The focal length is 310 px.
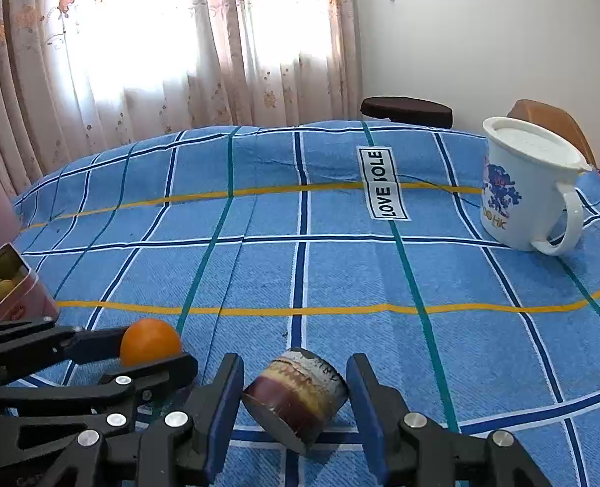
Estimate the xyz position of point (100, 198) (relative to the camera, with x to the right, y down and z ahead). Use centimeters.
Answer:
(-26.6, -7.0, 34.6)

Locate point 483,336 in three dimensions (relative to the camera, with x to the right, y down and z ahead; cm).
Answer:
(10.9, 5.1, 15.0)

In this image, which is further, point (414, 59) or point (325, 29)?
point (414, 59)

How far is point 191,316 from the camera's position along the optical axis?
18.5 cm

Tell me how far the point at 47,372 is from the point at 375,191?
0.322m

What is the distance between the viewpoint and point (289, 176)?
308 mm

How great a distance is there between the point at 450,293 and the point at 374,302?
0.054m

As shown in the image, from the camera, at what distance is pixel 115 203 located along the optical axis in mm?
338

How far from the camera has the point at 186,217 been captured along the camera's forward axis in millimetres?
291

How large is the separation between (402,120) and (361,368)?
1.917 metres

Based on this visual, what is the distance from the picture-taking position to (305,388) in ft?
0.321

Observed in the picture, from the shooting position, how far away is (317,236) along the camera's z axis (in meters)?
0.246

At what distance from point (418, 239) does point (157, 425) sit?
0.224 metres

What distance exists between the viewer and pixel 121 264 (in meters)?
0.239

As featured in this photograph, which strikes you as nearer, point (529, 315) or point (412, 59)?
point (529, 315)

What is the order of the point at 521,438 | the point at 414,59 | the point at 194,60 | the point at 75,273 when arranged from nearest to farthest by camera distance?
the point at 521,438 → the point at 75,273 → the point at 194,60 → the point at 414,59

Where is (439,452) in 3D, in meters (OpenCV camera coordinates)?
(0.036, 0.050, 0.056)

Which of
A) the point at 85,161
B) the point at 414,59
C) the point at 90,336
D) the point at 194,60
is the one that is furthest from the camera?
the point at 414,59

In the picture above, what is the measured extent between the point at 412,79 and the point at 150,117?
1.858m

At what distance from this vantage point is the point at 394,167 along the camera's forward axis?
291 mm

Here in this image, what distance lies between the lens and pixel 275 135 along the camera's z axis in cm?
31.9

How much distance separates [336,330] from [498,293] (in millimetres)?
121

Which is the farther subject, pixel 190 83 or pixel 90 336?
pixel 190 83
